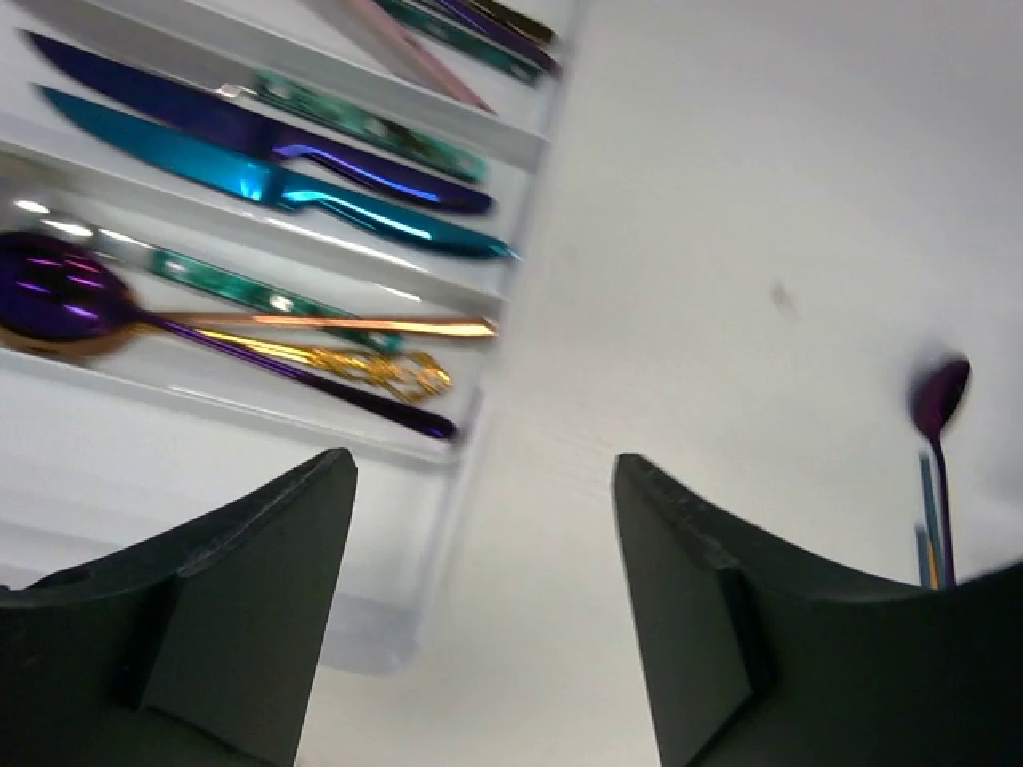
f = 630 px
If a loop walks image rows from top to bottom, which of the teal knife located at <267, 184> or the dark purple utensil located at <66, 307> does it hit last? Answer in JSON.
=> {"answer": "the dark purple utensil"}
If the arm slides the teal knife located at <267, 184> to the left in the image, does that move it away from or toward the dark purple utensil located at <66, 307>? Answer in JSON.
=> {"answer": "toward"}
If an object at the centre and the teal knife located at <267, 184> were listed from left to right, would the teal knife located at <267, 184> be listed before or after the centre object? Answer in JSON.
=> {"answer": "before"}
If the photo is revealed on screen with a downward wipe, which of the dark purple utensil located at <66, 307> or the teal knife located at <267, 184> shows up first? Answer in JSON.
=> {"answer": "the teal knife"}
